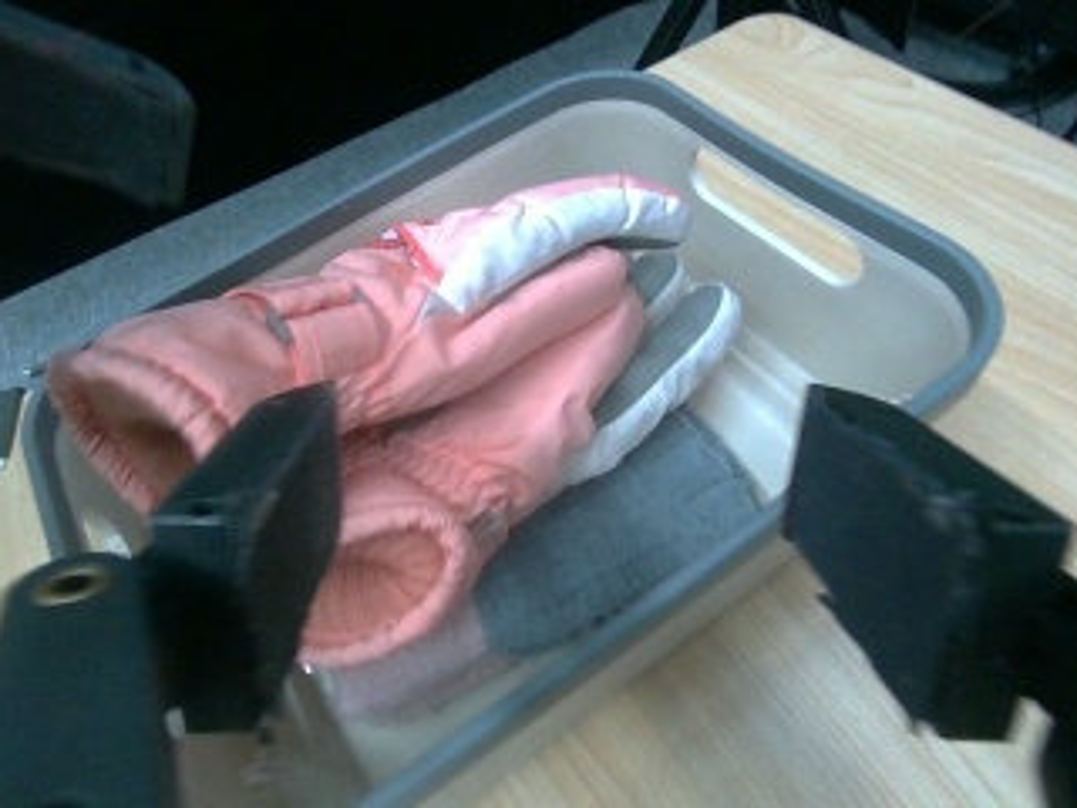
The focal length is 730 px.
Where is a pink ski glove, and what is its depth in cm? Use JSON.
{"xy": [358, 324], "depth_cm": 18.5}
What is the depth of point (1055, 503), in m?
0.25
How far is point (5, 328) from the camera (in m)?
1.23
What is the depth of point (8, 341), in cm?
121.2
